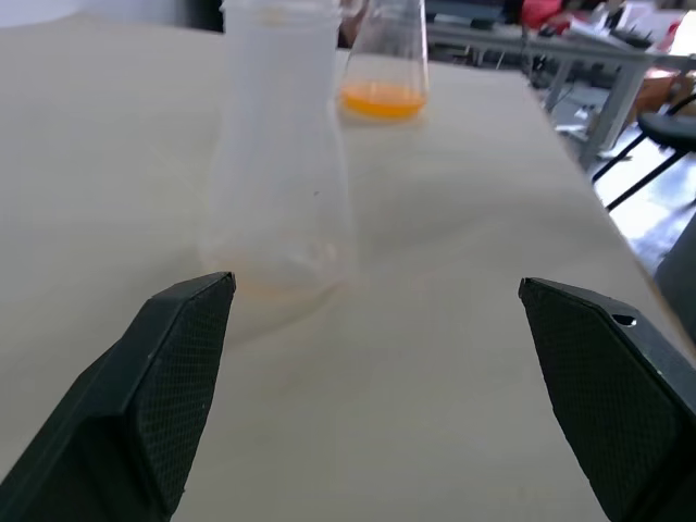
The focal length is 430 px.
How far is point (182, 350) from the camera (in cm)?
7.1
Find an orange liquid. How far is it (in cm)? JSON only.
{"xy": [371, 98], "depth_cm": 43.3}
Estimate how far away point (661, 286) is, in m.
0.27
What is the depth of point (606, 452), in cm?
7.1
